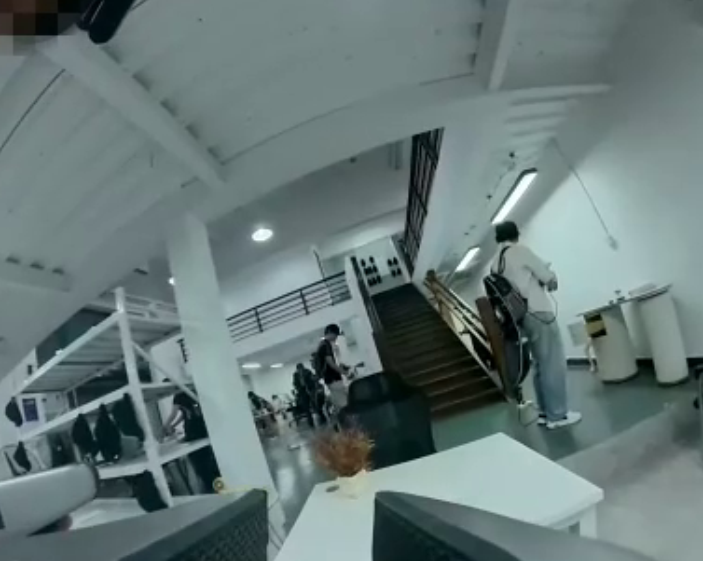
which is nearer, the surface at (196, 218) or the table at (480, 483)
the table at (480, 483)
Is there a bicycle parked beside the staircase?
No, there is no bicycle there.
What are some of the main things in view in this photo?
Staircase, people, white table, dried plant, shelving, black chair
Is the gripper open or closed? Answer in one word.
Open
